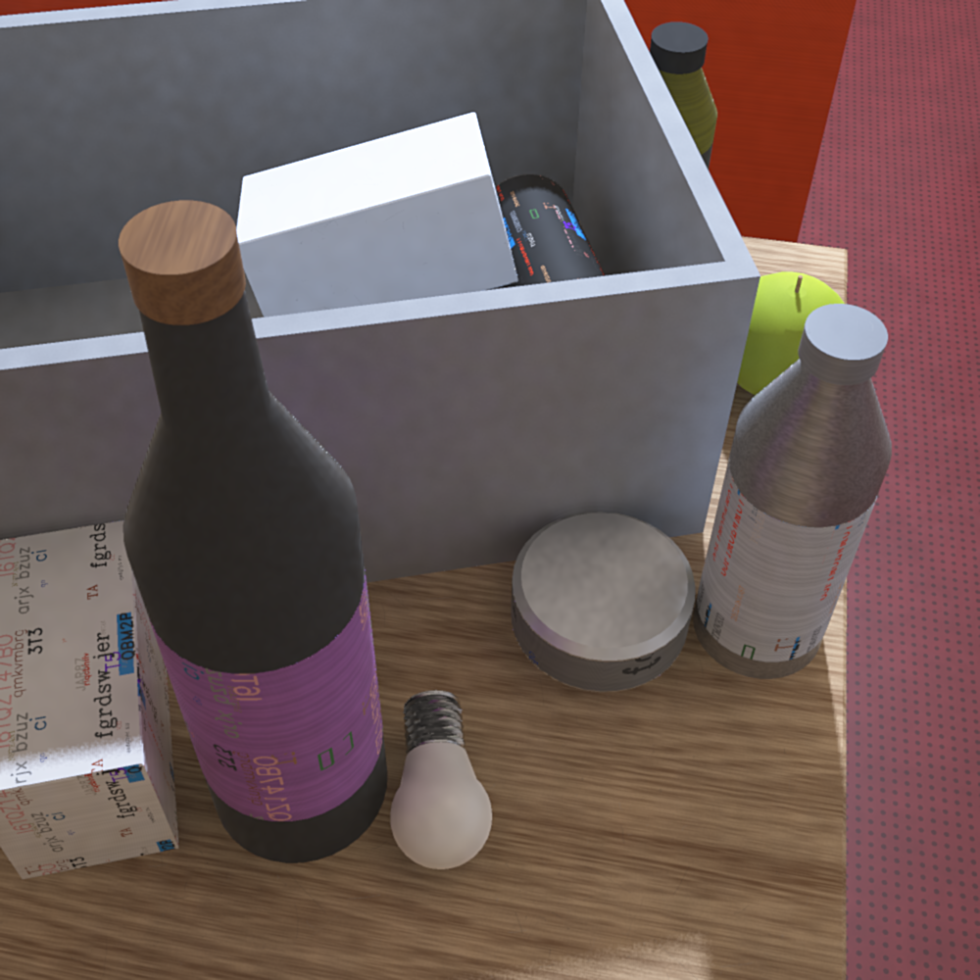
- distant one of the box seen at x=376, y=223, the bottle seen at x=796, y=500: the box
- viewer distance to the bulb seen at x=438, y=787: 51.0 cm
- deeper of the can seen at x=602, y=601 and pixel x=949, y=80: pixel x=949, y=80
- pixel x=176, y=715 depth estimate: 57.8 cm
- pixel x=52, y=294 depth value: 75.6 cm
